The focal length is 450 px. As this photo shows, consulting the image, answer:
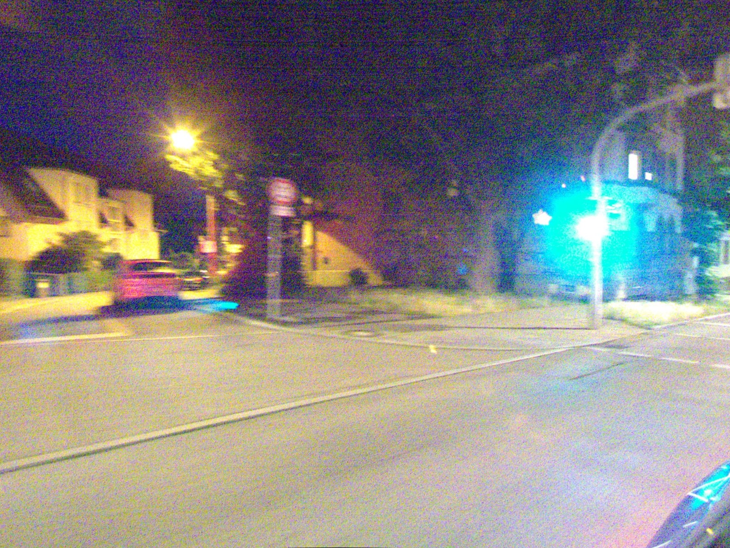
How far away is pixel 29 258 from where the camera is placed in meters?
27.9

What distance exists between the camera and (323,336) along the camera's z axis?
858cm

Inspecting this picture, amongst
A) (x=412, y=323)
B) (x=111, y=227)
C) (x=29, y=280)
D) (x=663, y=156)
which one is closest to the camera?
(x=412, y=323)

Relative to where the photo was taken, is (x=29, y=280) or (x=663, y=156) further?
(x=29, y=280)

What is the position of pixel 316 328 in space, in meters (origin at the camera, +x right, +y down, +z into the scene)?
(-1.00, 1.07, 9.24)

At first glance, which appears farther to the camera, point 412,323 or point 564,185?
point 564,185

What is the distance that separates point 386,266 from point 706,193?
1534cm

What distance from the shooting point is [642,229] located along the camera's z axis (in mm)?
21864

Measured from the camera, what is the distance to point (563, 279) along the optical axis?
69.5 ft

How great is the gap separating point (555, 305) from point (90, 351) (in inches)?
567

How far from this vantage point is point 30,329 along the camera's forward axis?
9.32 m

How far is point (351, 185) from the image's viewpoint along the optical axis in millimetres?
27108

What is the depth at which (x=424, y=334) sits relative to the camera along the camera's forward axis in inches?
361

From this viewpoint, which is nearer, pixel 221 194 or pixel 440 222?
pixel 221 194

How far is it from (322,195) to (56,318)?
17.4 m

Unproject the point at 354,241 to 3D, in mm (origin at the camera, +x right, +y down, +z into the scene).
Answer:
(-683, -1890, 27329)

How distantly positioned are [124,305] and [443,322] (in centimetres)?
977

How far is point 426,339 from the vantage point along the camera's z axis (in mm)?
8785

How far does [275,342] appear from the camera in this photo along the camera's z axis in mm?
7958

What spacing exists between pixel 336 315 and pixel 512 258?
14528mm

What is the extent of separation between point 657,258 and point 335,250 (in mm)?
16562

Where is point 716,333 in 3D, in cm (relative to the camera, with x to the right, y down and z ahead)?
(852, 138, 1156)

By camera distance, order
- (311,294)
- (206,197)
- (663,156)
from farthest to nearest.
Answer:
1. (663,156)
2. (206,197)
3. (311,294)
